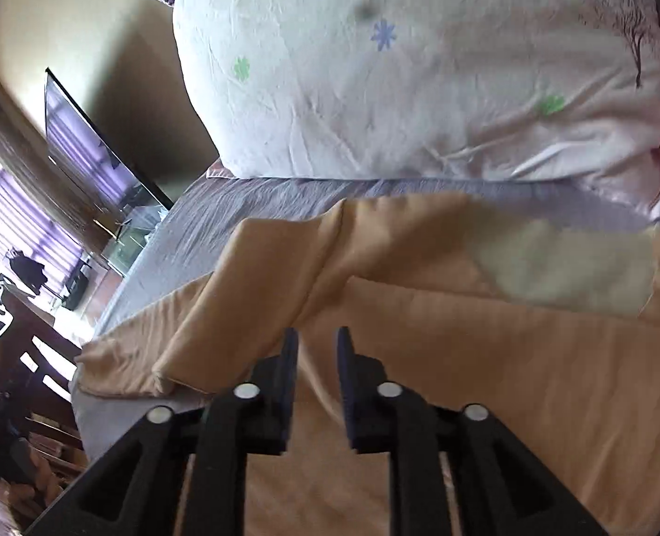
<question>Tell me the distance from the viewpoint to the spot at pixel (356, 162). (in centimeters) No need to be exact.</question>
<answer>24 centimeters</answer>
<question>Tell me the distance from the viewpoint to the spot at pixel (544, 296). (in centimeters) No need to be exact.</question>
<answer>13 centimeters</answer>
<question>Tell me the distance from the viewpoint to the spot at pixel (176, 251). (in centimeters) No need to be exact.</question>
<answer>32 centimeters</answer>
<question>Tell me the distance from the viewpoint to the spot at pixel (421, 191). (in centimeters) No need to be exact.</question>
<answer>22 centimeters</answer>
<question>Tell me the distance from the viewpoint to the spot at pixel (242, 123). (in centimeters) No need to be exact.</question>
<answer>27 centimeters</answer>
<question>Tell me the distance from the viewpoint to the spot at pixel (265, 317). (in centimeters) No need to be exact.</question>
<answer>18 centimeters</answer>
